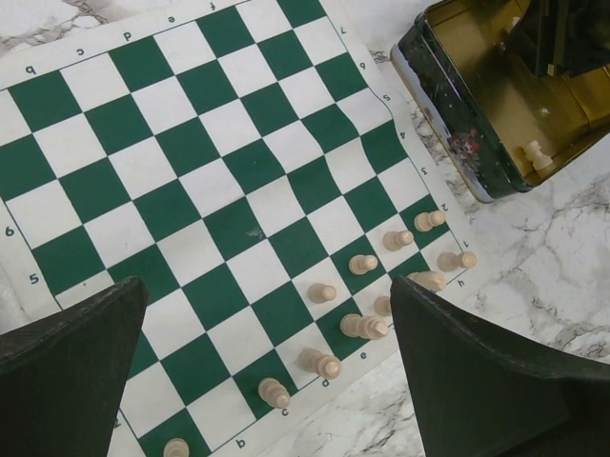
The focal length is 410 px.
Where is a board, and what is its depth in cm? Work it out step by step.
Position in the image: (193, 171)
Opposite edges: (111, 24), (327, 402)
Size in the image = √((327 − 111)² + (402 − 24)²) = 435 px
Actual size ≈ 33.3 cm
Distance from the camera = focal length × actual size / size in the image = 410 × 33.3 / 435 = 31.4 cm
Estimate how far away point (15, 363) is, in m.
0.08
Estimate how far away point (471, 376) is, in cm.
8.6
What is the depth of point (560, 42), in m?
0.31
